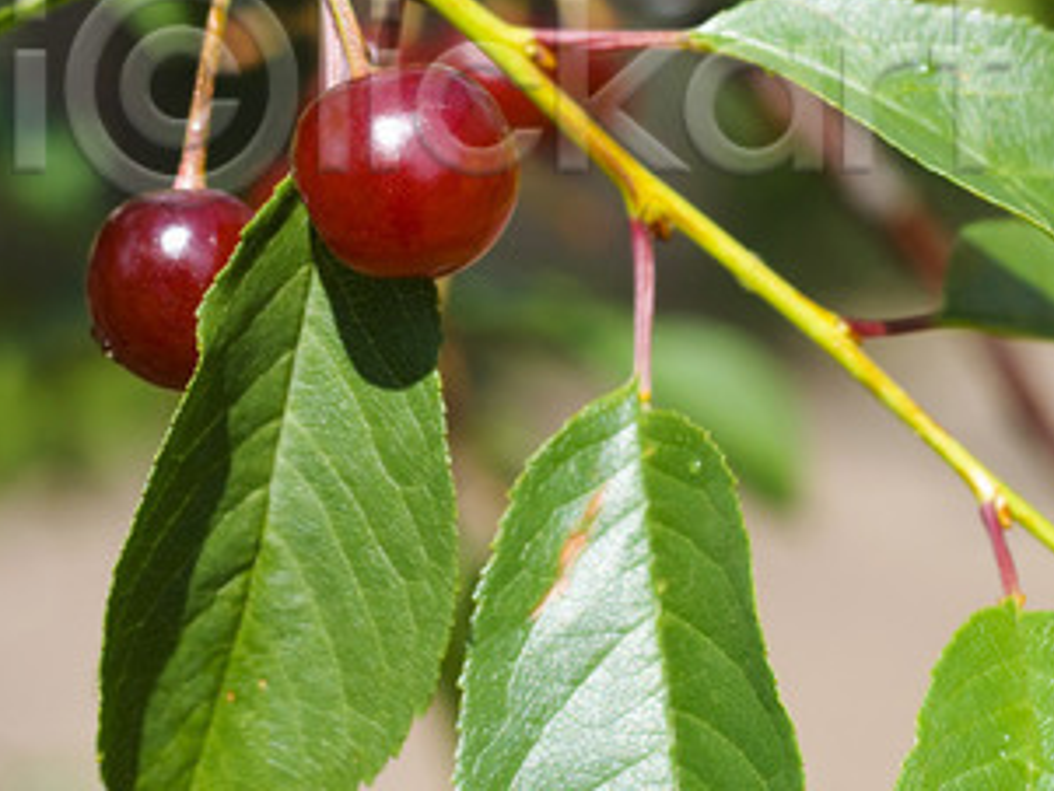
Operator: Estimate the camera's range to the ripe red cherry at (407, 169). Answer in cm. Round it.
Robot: 23 cm
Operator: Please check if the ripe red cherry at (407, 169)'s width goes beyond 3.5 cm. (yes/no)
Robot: no
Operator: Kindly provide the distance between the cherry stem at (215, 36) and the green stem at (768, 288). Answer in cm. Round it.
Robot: 5 cm
